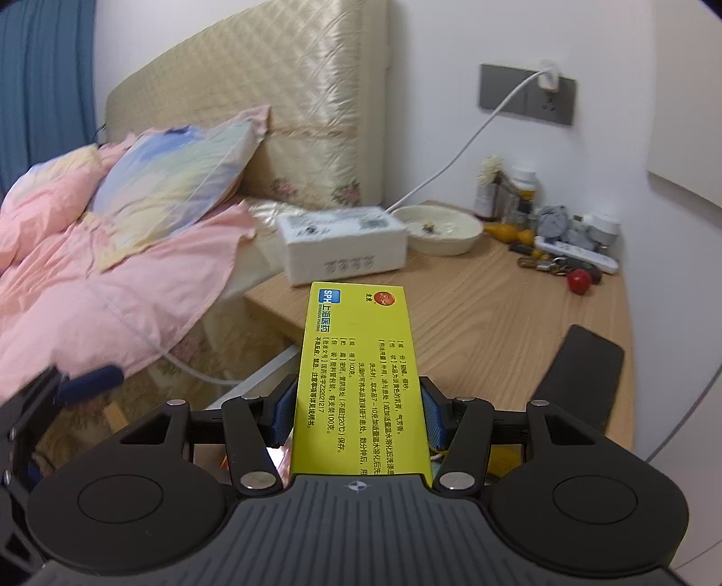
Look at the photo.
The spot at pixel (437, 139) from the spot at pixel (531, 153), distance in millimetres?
Roughly 182 millimeters.
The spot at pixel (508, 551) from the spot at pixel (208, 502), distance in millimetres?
Roughly 52 millimeters.
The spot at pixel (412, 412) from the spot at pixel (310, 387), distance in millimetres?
Roughly 36 millimeters.
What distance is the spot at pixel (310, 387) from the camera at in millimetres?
Roughly 115 millimeters.
